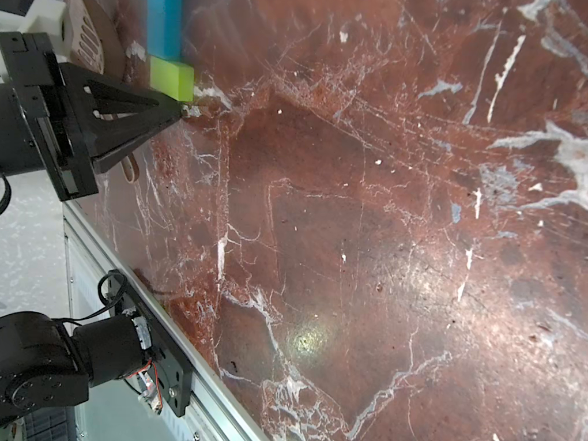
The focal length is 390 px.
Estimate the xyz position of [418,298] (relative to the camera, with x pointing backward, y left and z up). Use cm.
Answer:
(-19.4, -6.5, -3.8)

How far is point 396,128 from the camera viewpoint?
0.193 meters

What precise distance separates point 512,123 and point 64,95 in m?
0.290

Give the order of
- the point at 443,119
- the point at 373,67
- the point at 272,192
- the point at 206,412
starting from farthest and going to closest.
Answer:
1. the point at 206,412
2. the point at 272,192
3. the point at 373,67
4. the point at 443,119

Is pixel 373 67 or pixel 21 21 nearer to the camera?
pixel 373 67

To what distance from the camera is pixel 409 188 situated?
0.191 metres

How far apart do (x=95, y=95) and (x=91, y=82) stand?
0.044 feet

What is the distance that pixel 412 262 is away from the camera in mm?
194

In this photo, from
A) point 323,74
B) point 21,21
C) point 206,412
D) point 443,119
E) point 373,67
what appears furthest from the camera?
point 206,412

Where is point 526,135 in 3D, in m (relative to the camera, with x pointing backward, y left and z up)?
(-0.145, -0.094, 0.032)

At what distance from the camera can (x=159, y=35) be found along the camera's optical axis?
1.108ft

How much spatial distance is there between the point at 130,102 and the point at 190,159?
0.059 m

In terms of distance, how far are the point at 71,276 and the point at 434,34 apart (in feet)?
2.361

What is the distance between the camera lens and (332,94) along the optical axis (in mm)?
223

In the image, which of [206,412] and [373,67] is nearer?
[373,67]

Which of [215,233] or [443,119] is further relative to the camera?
[215,233]

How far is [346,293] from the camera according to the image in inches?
9.22

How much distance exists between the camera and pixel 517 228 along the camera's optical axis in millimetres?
151

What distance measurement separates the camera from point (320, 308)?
25.5 cm

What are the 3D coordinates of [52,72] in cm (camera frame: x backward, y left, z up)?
(-29.5, 15.8, 9.2)

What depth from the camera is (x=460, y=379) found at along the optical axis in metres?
0.180

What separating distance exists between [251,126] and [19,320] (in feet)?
0.989

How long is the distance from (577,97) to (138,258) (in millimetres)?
458
